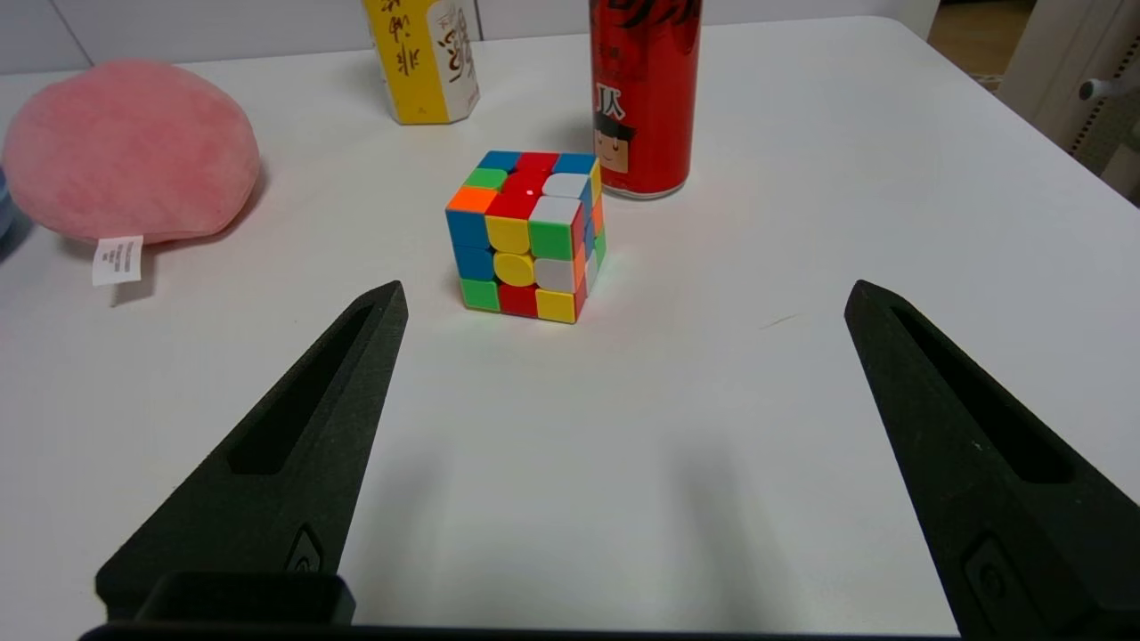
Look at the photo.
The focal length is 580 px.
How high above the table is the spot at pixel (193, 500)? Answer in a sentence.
It's 4.9 inches up.

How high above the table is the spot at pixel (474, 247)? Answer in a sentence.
It's 1.6 inches up.

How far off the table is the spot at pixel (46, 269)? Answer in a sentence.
Its height is 0.0 inches.

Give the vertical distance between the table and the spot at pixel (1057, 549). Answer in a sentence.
It's 4.8 inches up.

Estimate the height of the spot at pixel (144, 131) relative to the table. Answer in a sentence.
Its height is 2.5 inches.

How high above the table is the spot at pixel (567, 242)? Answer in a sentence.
It's 1.9 inches up.

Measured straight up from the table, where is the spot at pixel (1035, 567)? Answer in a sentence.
It's 4.6 inches up.

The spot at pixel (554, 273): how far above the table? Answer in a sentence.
Its height is 1.2 inches.

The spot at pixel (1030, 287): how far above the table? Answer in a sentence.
Its height is 0.0 inches.

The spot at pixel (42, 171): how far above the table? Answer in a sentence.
It's 2.2 inches up.

